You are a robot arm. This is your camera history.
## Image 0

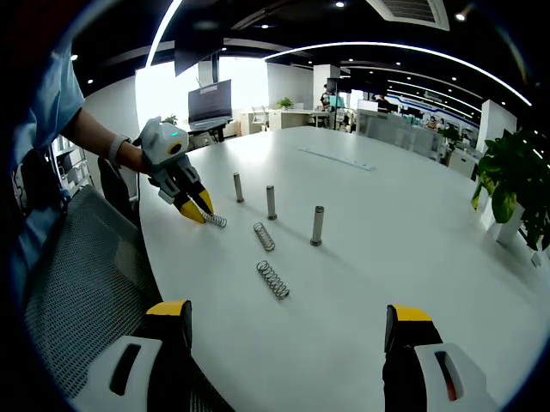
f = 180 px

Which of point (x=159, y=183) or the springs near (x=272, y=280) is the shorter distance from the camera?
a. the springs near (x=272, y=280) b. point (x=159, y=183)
a

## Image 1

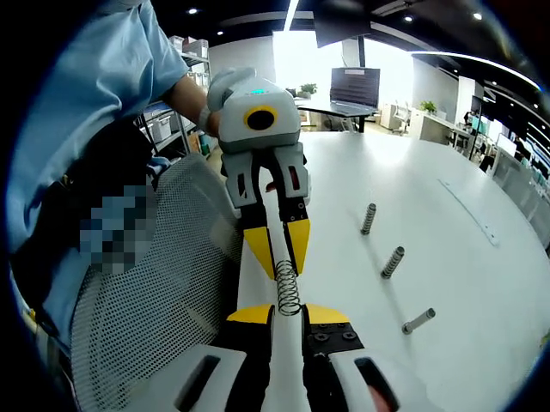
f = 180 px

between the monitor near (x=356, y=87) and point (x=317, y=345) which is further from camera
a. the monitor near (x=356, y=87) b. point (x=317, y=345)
a

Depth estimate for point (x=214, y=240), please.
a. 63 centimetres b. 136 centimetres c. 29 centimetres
c

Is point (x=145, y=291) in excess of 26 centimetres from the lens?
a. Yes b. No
b

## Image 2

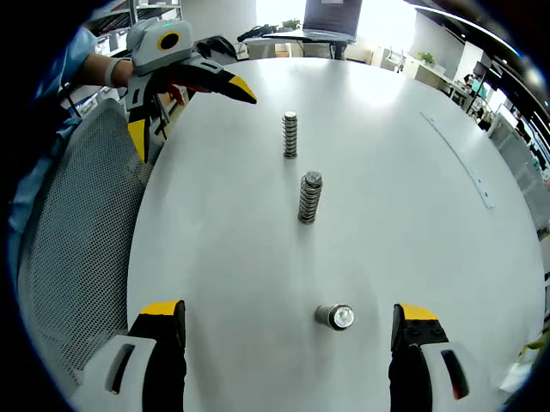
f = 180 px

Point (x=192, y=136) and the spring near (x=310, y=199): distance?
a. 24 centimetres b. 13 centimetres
a

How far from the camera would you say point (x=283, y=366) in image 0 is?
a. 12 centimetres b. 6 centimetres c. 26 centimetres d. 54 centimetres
a

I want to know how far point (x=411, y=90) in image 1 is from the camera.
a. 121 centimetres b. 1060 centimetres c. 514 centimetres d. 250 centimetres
d

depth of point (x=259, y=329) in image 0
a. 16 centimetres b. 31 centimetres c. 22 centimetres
a

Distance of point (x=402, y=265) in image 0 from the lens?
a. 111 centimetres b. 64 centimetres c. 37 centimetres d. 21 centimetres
d

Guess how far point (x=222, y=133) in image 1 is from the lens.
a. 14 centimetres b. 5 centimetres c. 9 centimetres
a

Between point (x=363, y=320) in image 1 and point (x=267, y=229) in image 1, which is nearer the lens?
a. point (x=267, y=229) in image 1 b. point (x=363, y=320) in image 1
a

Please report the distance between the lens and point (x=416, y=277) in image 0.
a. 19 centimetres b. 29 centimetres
a

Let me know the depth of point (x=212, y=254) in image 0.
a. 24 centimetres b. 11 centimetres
a

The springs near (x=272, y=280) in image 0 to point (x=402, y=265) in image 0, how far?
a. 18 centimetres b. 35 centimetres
a

